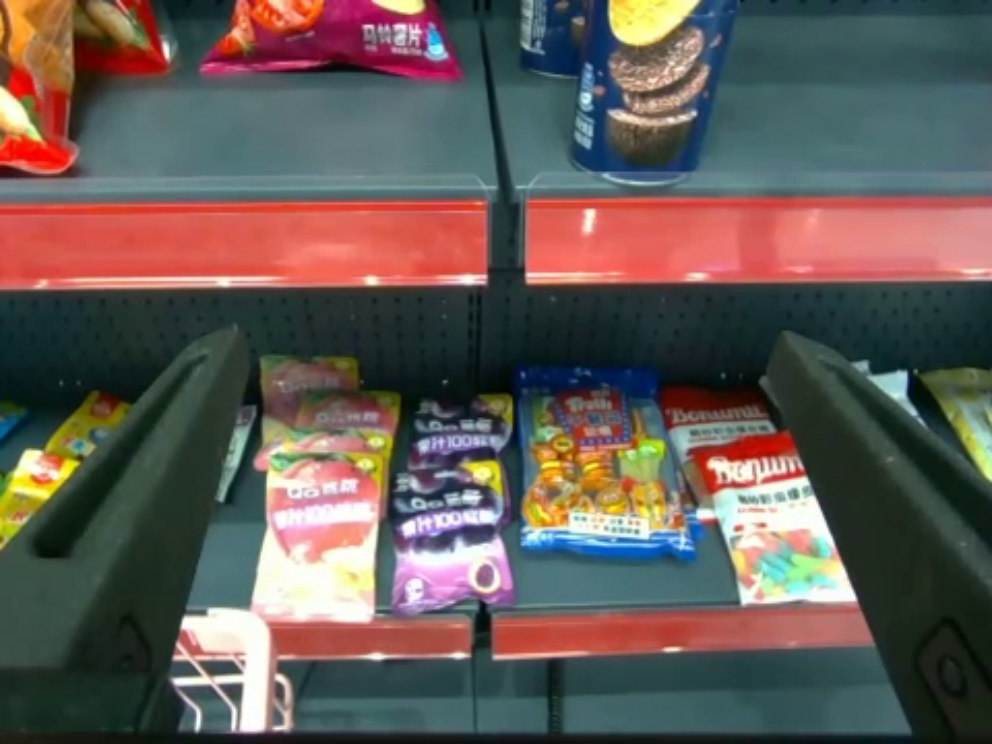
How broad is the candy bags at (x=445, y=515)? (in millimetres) 114mm, roughly.
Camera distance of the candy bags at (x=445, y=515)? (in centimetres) The camera is 65.1cm from the candy bags at (x=445, y=515).
